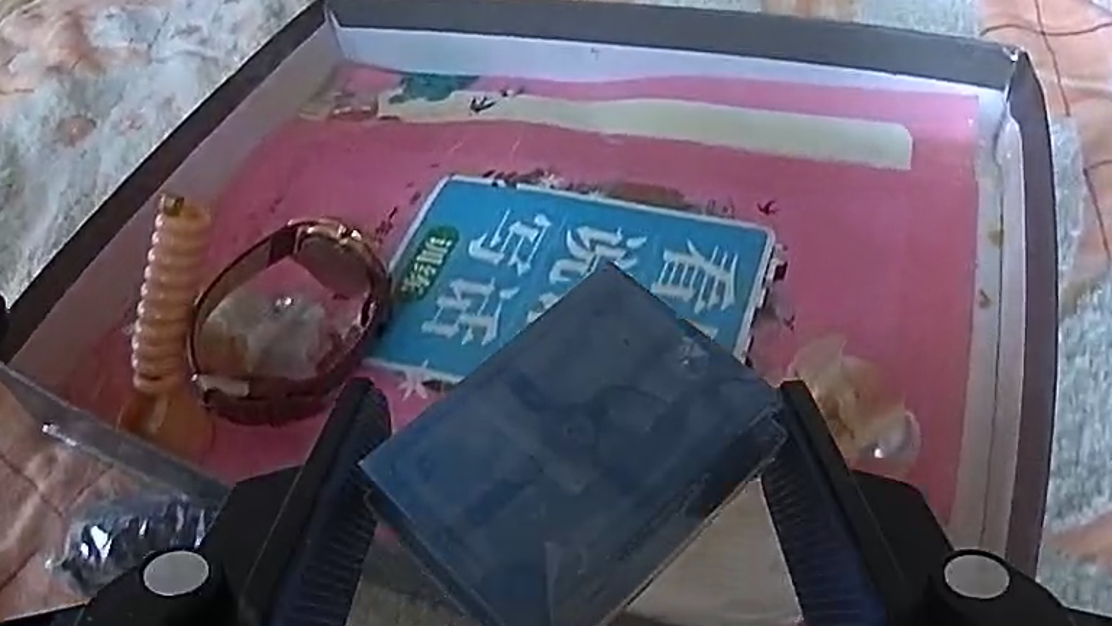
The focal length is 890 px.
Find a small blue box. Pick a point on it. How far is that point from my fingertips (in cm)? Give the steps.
Where the fingertips would meet: at (583, 428), depth ≈ 12.9 cm
Small blue box: at (563, 474), depth ≈ 9.2 cm
Ahead = object depth − fingertip depth = 9.2 − 12.9 = -3.7 cm
Right of the fingertips ≈ -0.2 cm
Down from the fingertips ≈ -0.5 cm
Distance = √(ahead² + right² + down²) = √((-3.7)² + (-0.2)² + (-0.5)²) = 3.7 cm
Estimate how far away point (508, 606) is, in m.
0.087
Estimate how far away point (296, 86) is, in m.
0.386
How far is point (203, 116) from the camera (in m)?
0.339
